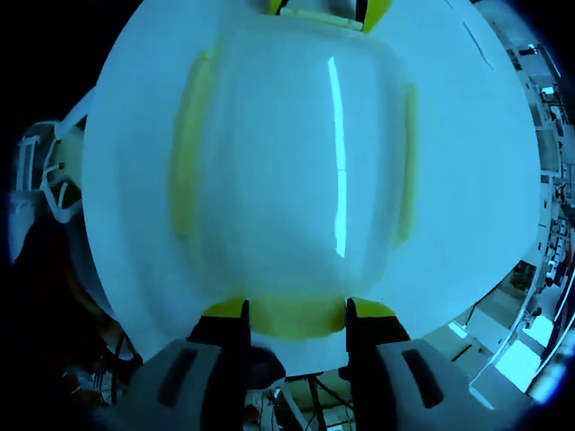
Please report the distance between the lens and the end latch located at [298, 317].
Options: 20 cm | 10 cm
10 cm
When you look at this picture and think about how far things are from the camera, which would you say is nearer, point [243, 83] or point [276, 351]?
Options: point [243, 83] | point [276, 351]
point [243, 83]
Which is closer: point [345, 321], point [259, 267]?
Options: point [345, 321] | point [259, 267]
point [345, 321]
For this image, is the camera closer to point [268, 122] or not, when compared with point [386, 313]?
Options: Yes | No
No
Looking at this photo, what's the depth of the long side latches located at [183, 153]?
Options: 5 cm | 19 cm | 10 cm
10 cm
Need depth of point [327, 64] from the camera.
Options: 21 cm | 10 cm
10 cm
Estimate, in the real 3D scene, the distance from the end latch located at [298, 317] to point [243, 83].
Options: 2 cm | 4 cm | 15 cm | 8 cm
15 cm
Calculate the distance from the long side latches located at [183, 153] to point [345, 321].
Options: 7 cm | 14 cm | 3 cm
14 cm
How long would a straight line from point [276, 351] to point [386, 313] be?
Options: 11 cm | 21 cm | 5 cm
11 cm
